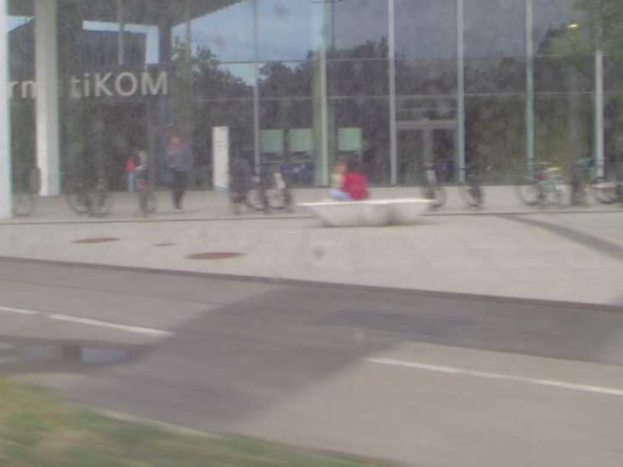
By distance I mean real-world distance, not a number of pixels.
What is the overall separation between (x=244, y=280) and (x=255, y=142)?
21.9 m

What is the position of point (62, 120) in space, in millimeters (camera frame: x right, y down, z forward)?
(-9706, -4245, 32632)

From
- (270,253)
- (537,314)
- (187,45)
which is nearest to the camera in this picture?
(537,314)

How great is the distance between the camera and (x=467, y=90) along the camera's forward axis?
102 ft

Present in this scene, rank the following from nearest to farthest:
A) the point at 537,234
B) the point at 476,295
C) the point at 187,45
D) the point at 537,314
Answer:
1. the point at 537,314
2. the point at 476,295
3. the point at 537,234
4. the point at 187,45

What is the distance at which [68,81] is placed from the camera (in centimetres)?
3235

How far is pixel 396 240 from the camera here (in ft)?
42.1

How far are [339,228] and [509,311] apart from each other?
7.46m

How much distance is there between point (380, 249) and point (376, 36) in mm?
20609

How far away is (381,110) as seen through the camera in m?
31.3

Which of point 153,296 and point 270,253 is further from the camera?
point 270,253

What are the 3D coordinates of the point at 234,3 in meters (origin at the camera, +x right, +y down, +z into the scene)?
(-3.39, -9.75, 36.73)

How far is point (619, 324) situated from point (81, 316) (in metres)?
4.68

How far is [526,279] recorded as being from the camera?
29.8ft

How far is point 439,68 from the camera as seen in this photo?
31.1m

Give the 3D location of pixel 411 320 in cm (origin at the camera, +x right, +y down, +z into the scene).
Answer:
(84, 71, 727)

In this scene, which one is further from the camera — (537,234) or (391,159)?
(391,159)

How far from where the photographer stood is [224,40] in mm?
31162

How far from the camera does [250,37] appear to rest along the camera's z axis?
3122 cm

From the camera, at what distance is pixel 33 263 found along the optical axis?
1181 centimetres

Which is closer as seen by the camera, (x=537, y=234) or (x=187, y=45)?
(x=537, y=234)

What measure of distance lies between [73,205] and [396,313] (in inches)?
768

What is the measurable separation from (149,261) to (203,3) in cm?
2700
